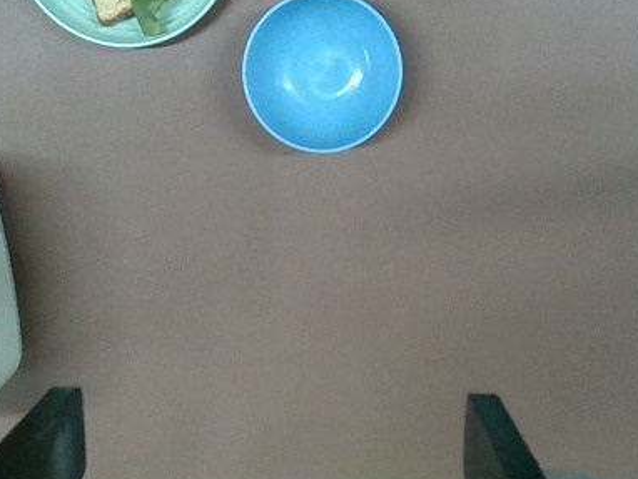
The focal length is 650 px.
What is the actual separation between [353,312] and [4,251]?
34.4 cm

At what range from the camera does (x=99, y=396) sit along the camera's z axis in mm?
695

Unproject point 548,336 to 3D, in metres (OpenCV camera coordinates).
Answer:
(0.230, 0.096, 0.659)

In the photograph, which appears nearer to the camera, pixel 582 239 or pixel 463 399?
pixel 582 239

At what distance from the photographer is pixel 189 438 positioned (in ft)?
2.320

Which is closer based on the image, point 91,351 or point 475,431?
point 475,431

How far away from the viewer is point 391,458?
707 mm

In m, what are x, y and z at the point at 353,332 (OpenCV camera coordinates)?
(0.034, 0.093, 0.664)

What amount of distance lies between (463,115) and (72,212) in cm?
38.8

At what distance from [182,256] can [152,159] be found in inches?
3.95

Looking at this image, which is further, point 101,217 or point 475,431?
point 101,217

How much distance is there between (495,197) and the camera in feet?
2.027

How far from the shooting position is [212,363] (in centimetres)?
67.9

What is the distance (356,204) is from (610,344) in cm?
29.5

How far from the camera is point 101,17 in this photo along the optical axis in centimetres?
55.2

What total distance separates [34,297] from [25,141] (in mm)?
162

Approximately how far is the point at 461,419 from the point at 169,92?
44.4cm

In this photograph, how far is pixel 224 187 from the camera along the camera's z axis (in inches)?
24.50

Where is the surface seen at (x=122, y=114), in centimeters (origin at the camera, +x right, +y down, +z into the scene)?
(-18.5, -11.9, 60.3)

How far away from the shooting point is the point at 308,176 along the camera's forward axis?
2.024 feet

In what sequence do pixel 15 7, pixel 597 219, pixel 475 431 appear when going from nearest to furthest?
pixel 475 431, pixel 15 7, pixel 597 219

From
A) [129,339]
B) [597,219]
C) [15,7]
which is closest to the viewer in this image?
[15,7]

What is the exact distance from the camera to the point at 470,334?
661mm
